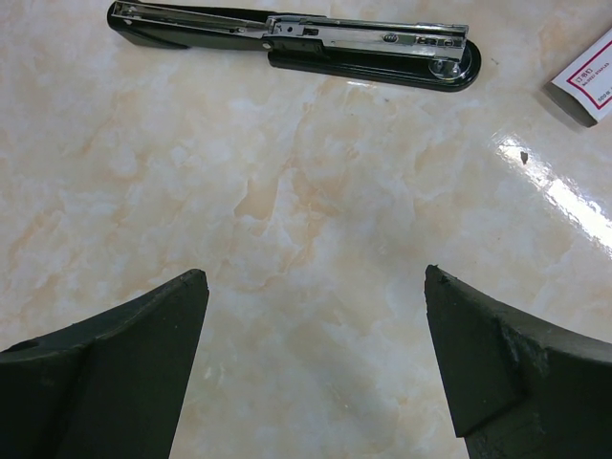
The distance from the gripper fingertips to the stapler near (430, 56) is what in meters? The stapler near (430, 56) is located 0.178m from the end effector's fingertips.
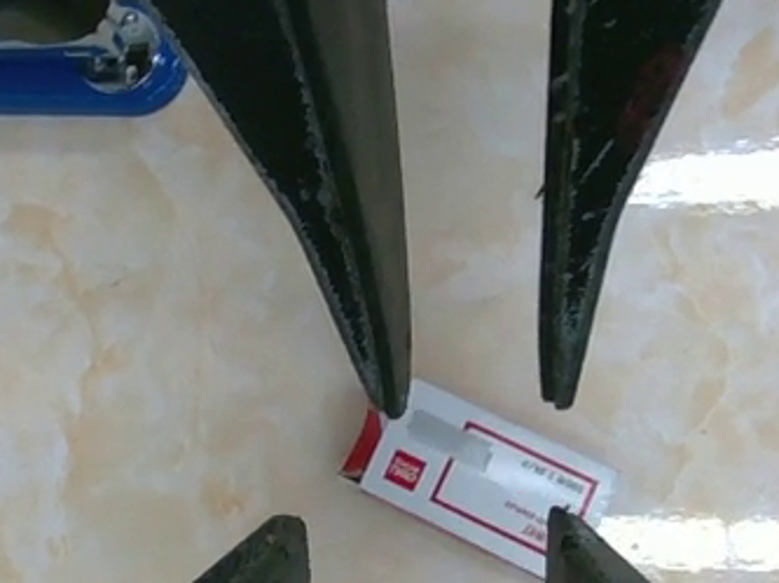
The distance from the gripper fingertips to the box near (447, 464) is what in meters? The box near (447, 464) is located 0.133m from the end effector's fingertips.
